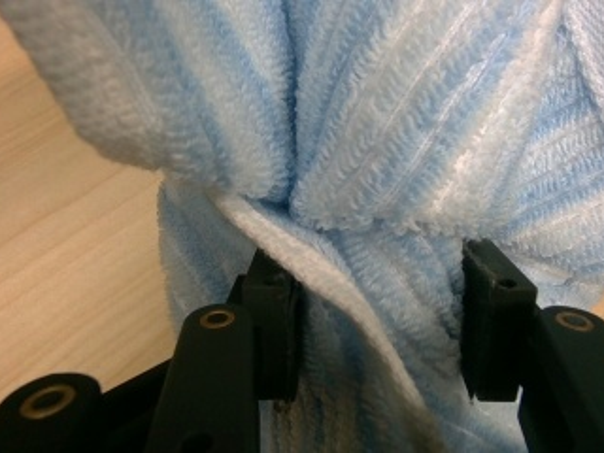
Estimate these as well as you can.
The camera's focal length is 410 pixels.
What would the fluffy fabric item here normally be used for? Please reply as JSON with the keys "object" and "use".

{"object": "towel", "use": "drying things off"}

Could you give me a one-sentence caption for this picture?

Black gripper fingers close in on a bunched-up piece of striped terry cloth above a pale wood-grain surface.

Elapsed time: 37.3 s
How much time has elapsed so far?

The elapsed time is 37.3 seconds.

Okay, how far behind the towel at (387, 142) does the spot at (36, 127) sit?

Around 14.2 cm

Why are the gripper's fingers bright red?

They aren't red; they're black.

